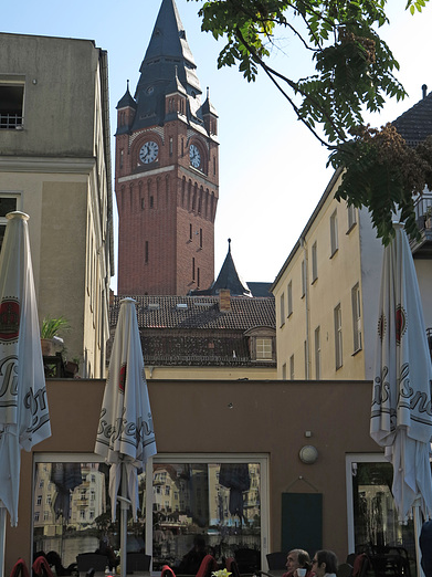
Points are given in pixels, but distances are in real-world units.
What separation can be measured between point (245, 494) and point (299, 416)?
59.2 inches

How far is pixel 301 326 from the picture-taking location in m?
31.2

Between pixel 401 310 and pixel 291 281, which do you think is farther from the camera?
pixel 291 281

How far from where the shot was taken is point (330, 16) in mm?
7812

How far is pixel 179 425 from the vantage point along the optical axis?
14.0 metres

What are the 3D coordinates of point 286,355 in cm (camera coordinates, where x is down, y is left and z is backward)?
(259, -274, -3450)

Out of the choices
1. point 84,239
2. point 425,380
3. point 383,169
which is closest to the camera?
point 383,169

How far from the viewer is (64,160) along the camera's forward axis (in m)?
19.2

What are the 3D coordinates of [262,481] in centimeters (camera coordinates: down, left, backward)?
(305, -73, -1408)

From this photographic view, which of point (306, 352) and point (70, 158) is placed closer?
point (70, 158)

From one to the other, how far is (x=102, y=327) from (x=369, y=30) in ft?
84.8

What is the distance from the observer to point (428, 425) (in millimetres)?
8610

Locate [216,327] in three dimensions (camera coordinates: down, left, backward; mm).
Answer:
(2330, 0, -52920)

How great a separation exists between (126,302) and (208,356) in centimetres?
3745

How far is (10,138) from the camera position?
19.4 m

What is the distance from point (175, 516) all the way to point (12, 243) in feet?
21.9

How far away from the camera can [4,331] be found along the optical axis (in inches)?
321

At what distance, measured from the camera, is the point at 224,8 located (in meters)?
8.03

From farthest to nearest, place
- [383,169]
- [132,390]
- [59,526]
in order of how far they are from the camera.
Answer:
1. [59,526]
2. [132,390]
3. [383,169]

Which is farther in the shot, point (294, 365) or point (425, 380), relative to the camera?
point (294, 365)

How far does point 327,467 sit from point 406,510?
572 centimetres

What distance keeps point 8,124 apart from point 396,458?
14.1 meters

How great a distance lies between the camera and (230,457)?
14070 mm
